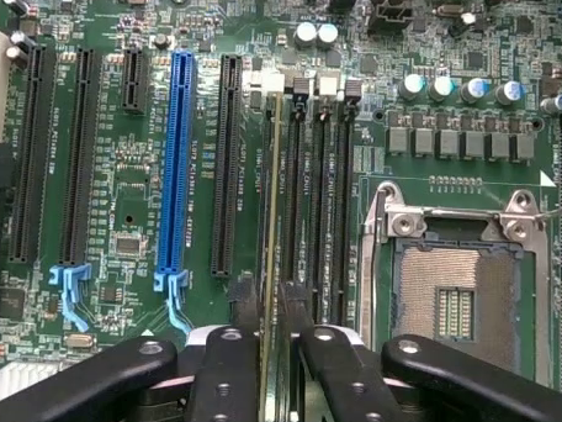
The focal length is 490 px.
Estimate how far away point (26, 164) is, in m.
0.199
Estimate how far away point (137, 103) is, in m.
0.199
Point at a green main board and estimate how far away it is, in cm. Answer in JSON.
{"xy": [159, 219], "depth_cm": 20.2}
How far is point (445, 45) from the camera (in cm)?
20.8
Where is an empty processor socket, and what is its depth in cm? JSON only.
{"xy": [455, 299], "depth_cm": 19.6}
